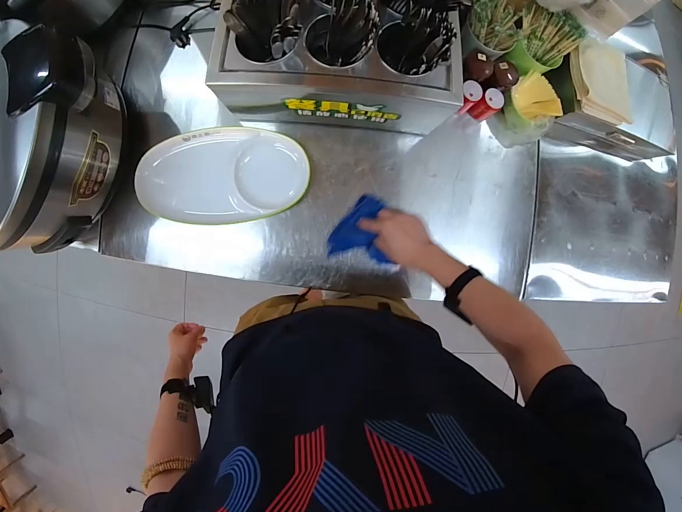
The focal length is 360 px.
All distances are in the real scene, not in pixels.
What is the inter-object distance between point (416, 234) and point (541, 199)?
1.268ft

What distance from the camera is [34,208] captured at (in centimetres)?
41.8

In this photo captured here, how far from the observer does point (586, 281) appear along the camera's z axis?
2.001 metres

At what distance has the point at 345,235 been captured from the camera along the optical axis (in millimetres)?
710

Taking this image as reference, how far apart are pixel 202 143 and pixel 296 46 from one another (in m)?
0.290

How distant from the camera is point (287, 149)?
64.1 centimetres

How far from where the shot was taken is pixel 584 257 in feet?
2.530

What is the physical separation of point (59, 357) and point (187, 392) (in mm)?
1627

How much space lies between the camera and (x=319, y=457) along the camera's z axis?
241 mm

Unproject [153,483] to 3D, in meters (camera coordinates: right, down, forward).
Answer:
(-0.240, 0.315, 0.358)

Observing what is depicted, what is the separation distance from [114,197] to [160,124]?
8.58 inches

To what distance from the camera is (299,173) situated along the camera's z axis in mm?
645

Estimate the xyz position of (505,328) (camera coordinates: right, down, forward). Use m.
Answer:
(0.219, 0.099, 0.433)

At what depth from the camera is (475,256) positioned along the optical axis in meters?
0.740

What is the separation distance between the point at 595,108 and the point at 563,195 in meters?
0.231

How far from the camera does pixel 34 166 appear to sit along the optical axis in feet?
1.270

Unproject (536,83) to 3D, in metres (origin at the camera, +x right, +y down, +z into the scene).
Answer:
(0.438, -0.363, 0.629)

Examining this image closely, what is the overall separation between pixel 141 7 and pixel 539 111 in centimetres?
99.0
